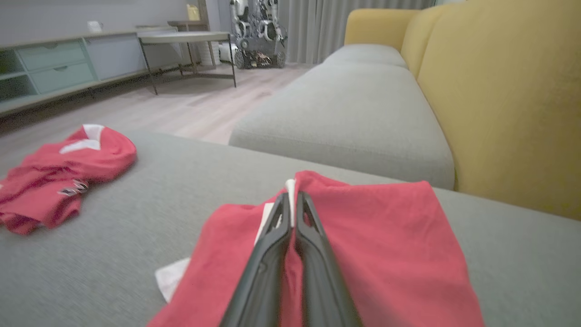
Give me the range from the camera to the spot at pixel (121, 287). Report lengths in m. 0.187 meters.
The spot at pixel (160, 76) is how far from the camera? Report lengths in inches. 103.6 inches.
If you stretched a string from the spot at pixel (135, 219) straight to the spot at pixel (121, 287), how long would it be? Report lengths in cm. 8.5 centimeters.
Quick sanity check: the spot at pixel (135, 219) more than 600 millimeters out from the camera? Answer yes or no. No.
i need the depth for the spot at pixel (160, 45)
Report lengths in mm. 2266 millimeters.
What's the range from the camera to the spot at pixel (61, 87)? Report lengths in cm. 158.6 centimeters.
